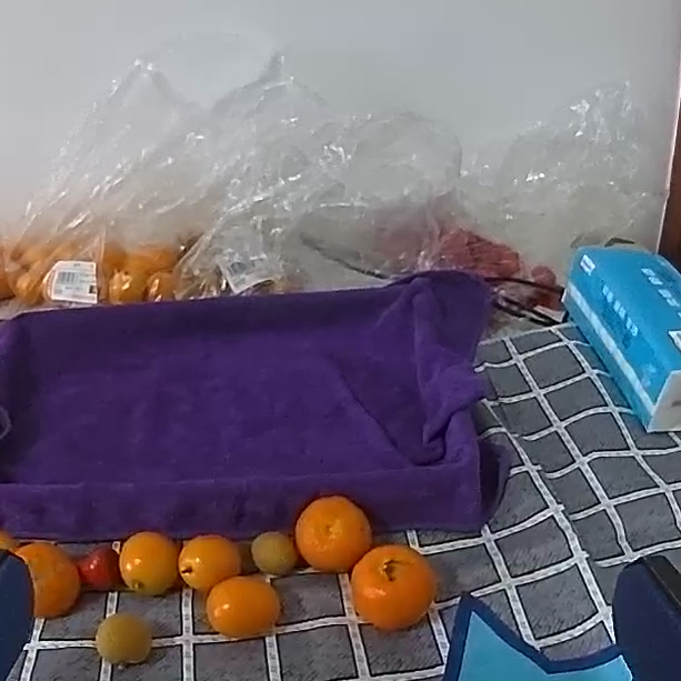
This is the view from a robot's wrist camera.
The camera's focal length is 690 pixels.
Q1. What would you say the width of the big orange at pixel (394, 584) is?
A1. Close to 4.2 cm.

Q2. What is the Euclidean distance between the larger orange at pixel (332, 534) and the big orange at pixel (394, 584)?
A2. Somewhere around 4.7 cm.

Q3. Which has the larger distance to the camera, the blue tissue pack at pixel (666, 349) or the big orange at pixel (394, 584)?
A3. Farther: the blue tissue pack

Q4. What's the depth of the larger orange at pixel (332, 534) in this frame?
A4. Looks like 34.4 cm.

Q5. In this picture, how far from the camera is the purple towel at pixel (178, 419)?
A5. It's about 45.7 cm away.

